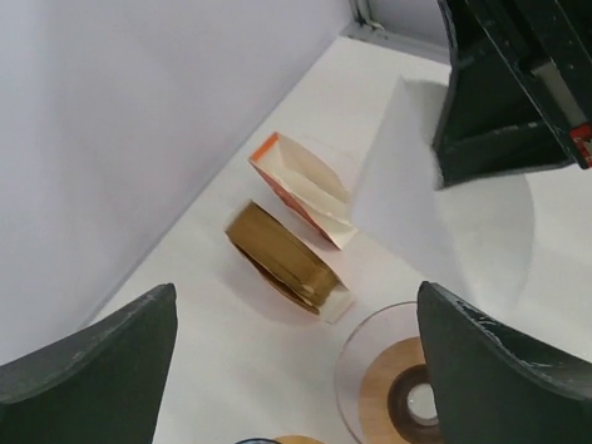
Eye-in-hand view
The range from the camera to the point at (59, 409) is 7.8 cm.
From the viewpoint of this photo, the point at (276, 430) is 58.4 cm away.
From where the picture was taken, the point at (65, 23) is about 57.2 cm away.
The point at (72, 29) is at a depth of 57.9 cm.
